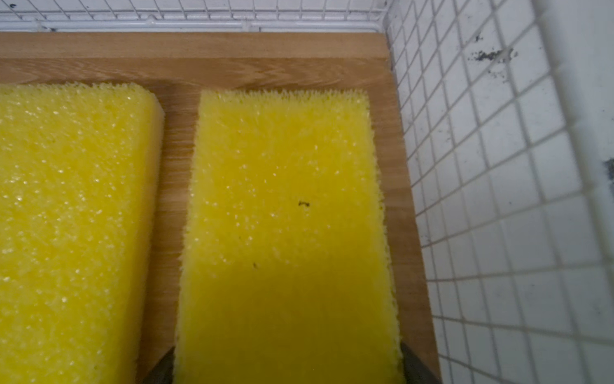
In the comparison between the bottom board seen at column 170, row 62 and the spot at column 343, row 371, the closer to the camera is the spot at column 343, row 371.
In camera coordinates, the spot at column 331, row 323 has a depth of 8.0 cm.
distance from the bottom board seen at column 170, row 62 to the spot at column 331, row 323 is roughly 13.6 cm
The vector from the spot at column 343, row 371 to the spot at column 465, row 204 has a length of 6.2 cm.
